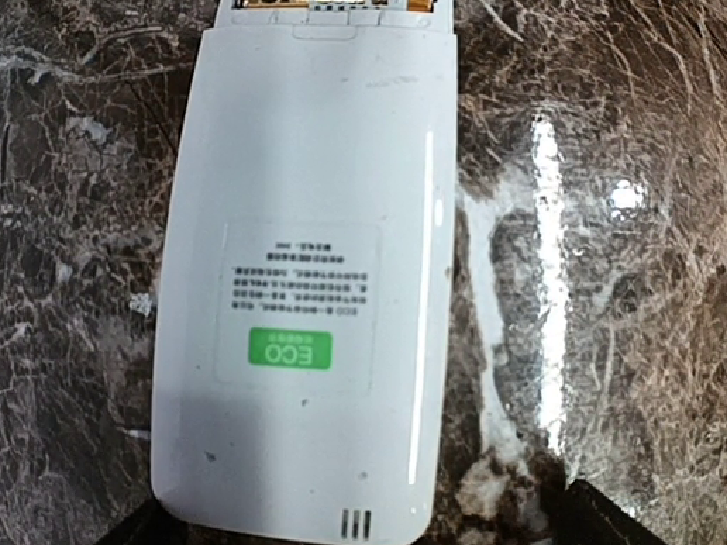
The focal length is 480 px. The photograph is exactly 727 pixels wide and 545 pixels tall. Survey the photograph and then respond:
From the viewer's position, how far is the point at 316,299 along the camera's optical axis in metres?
0.084

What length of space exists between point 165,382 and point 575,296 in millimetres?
87

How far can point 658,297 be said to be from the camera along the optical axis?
99mm

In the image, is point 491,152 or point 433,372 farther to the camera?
point 491,152

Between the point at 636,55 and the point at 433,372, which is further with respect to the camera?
the point at 636,55

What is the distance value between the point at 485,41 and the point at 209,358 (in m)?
0.094

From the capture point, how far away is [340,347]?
0.083m

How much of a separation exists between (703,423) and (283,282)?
106 mm

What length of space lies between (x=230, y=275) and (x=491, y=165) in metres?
0.060

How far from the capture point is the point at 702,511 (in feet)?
0.308

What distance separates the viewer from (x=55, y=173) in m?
0.108

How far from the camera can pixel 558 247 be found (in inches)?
3.97

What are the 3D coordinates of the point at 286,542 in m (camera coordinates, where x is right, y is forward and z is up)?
(-0.017, 0.098, -0.062)

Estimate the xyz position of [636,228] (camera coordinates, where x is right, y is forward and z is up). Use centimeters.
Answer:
(6.4, 10.0, 1.0)

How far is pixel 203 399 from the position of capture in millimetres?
84

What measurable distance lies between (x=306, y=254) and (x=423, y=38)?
0.049 metres

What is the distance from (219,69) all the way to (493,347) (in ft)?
0.268

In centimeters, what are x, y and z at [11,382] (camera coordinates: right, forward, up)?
(-9.4, 10.4, -3.0)

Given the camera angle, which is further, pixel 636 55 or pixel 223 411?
pixel 636 55

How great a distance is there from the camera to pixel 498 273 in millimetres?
101

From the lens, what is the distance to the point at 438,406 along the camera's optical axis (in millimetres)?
83
